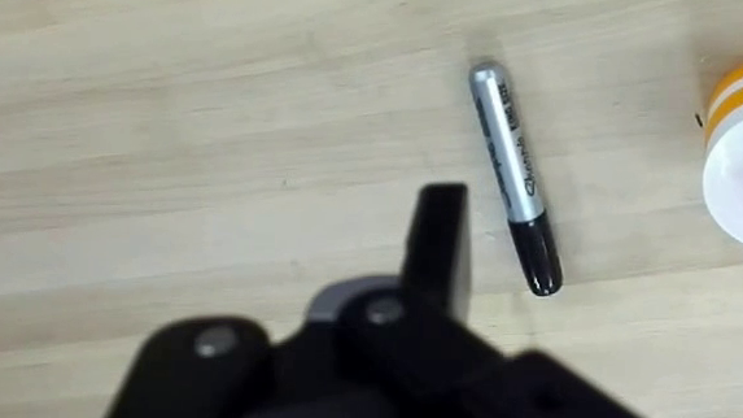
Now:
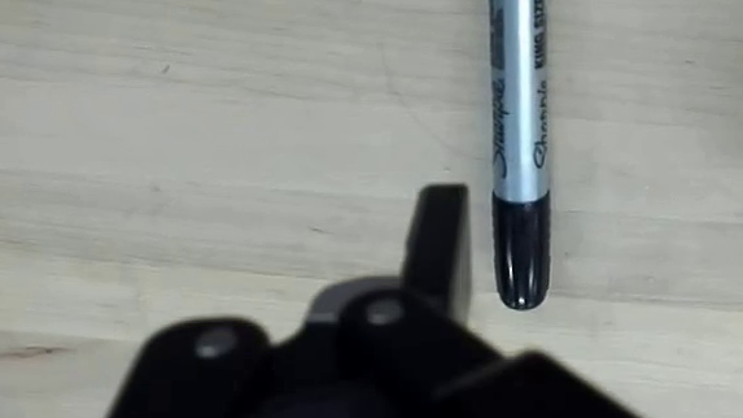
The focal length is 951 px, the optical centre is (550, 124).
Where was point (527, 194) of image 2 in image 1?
[528, 214]
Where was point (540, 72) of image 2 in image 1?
[515, 132]
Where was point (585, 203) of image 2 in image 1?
[575, 213]
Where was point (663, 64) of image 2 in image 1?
[599, 108]
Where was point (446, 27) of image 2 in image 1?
[452, 116]
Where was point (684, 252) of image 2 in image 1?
[653, 234]
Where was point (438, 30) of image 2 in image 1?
[448, 118]
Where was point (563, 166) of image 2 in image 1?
[553, 191]
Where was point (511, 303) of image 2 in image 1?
[538, 293]
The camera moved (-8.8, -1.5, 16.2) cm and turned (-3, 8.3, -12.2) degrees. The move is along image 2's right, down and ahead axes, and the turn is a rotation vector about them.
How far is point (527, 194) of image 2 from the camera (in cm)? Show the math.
In image 1: (528, 214)
Lens distortion: small
With the camera's turn undone = (528, 214) rotated by (3, -8.3, 12.2) degrees = (376, 144)
Parallax in x = 376 - 527 = -151 px
Pixels from centre = 376 - 550 = -174 px
Depth = (focal length * move right - pixels from centre * move ahead) / parallax = (951 * (-8.8) - (-174) * 16.2) / (-151) = (-8368.8 - (-2818.8)) / (-151) = -5550 / (-151) = 36.8 cm
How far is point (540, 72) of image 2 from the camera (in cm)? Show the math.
In image 1: (515, 132)
Lens distortion: small
With the camera's turn undone = (515, 132) rotated by (3, -8.3, 12.2) degrees = (381, 60)
Parallax in x = 381 - 540 = -159 px
Pixels from centre = 381 - 550 = -169 px
Depth = (focal length * move right - pixels from centre * move ahead) / parallax = (951 * (-8.8) - (-169) * 16.2) / (-159) = (-8368.8 - (-2737.8)) / (-159) = -5631 / (-159) = 35.4 cm
